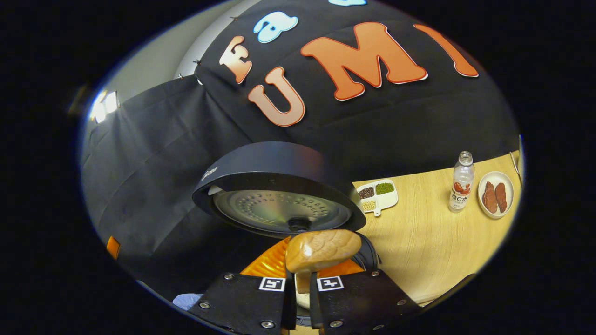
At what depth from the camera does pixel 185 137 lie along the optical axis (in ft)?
2.238

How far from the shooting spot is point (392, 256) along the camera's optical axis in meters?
0.270

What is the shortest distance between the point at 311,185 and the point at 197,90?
3.575 feet

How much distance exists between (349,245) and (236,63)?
897 mm

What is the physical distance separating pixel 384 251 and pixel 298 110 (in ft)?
2.215

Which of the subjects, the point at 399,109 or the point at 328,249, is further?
the point at 399,109

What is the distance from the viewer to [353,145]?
1.988ft

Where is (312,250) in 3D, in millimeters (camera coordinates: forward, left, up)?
(74, -7, -52)

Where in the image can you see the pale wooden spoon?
[322, 250]

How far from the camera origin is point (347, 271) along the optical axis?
73 millimetres

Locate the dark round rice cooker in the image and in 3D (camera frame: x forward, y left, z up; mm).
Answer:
(279,186), at (97, 13, -12)

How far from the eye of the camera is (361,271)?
0.068 m

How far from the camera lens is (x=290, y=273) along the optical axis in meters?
0.074

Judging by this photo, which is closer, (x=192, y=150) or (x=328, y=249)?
(x=328, y=249)

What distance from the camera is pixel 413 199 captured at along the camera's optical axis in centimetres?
39.1

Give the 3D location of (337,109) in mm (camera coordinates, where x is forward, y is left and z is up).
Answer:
(526, -150, 270)

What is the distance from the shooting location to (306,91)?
52.9 cm

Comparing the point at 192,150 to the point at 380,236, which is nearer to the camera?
the point at 380,236

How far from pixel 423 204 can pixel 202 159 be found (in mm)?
1069
